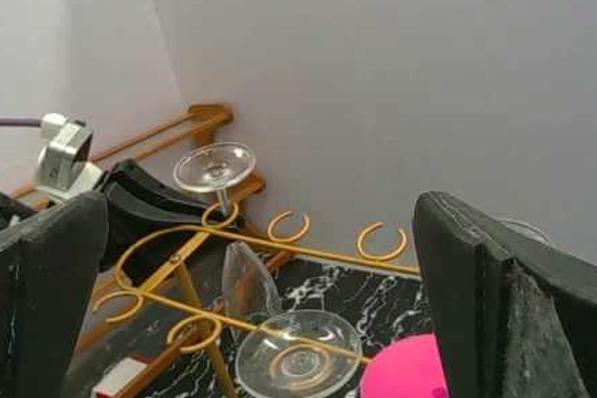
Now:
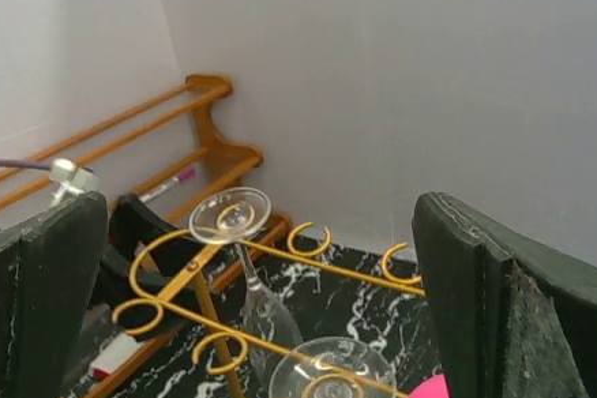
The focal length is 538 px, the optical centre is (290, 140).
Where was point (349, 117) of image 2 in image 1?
[346, 136]
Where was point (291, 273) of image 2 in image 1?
[295, 295]
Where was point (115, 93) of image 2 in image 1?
[119, 122]
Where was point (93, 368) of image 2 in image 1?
[95, 393]
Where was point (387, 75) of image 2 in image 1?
[380, 91]
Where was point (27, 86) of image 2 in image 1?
[34, 114]
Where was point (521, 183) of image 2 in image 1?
[518, 190]
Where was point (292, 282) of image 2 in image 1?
[296, 304]
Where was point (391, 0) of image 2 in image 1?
[378, 18]
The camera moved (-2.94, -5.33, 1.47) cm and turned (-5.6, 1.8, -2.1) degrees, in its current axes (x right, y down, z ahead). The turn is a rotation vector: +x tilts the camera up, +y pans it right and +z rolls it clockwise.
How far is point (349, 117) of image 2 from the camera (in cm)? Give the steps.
Match in image 1: (346, 136)
Lens distortion: small
With the camera's turn undone = (346, 136) rotated by (5.6, -1.8, 2.1) degrees = (330, 85)
Disparity in y = 85 − 117 = -32 px
Pixels from centre = 85 − 140 = -55 px
Depth = (focal length × move down − pixels from centre × move ahead) / disparity = (538 × (-5.33) − (-55) × 1.47) / (-32) = (-2867.54 − (-80.85)) / (-32) = -2786.69 / (-32) = 87.1 cm
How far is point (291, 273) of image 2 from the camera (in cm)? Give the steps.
Match in image 1: (295, 295)
Lens distortion: small
With the camera's turn undone = (295, 295) rotated by (5.6, -1.8, 2.1) degrees = (274, 239)
Disparity in y = 239 − 273 = -34 px
Pixels from centre = 239 − 140 = 99 px
Depth = (focal length × move down − pixels from centre × move ahead) / disparity = (538 × (-5.33) − 99 × 1.47) / (-34) = (-2867.54 − 145.53) / (-34) = -3013.07 / (-34) = 88.6 cm
